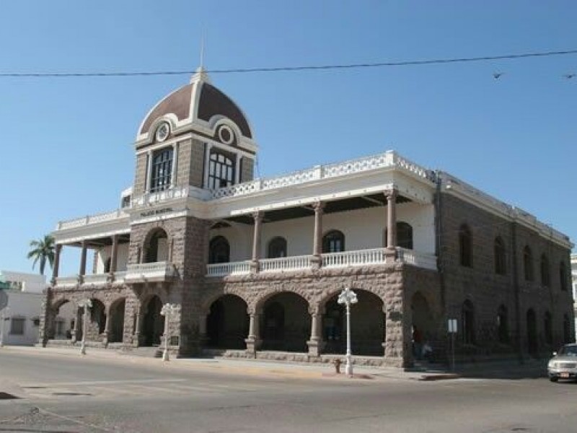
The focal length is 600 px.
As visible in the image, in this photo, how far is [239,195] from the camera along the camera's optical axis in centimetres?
3544

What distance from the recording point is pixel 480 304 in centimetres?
3366

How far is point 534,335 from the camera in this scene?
40406mm

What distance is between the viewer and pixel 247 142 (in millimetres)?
41812

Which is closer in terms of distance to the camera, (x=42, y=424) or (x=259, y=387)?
(x=42, y=424)

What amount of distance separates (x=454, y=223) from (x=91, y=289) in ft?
89.8

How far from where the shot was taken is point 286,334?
36312mm

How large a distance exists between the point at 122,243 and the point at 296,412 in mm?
39666

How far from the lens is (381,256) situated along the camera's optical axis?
1126 inches

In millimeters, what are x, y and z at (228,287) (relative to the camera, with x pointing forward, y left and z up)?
(35125, 3474, -4147)

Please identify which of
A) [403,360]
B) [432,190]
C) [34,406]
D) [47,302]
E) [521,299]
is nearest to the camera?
[34,406]

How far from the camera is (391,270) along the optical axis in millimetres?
27672

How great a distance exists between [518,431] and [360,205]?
24018mm

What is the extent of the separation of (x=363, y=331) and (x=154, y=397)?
20.2 m

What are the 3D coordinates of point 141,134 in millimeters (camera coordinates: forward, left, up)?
(42188, 10291, 5740)

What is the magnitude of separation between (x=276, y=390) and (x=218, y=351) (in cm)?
1859

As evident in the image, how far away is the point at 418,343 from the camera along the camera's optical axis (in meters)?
31.0

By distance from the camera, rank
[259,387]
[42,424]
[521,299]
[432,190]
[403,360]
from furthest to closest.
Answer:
[521,299] → [432,190] → [403,360] → [259,387] → [42,424]

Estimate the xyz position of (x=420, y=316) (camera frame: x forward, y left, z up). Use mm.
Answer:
(31797, -6956, -5279)

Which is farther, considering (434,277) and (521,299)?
(521,299)

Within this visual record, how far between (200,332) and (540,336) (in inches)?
908

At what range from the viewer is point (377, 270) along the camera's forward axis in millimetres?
28172

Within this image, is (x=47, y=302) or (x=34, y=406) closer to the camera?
(x=34, y=406)
